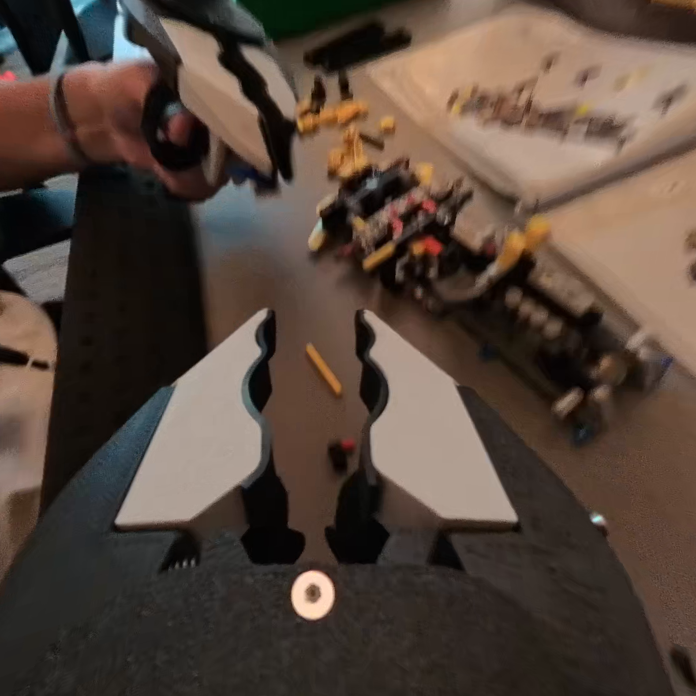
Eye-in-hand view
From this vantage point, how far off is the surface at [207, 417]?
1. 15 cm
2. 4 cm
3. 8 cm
3.
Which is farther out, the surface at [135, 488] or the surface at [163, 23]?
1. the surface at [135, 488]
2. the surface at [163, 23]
2.
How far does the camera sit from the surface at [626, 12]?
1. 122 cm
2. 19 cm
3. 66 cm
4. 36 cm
4.
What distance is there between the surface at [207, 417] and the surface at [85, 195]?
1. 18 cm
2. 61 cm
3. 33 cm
3.
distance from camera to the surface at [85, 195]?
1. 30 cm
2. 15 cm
1.
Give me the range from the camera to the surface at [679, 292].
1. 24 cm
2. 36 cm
1.
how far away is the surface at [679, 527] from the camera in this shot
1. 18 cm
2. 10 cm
1.
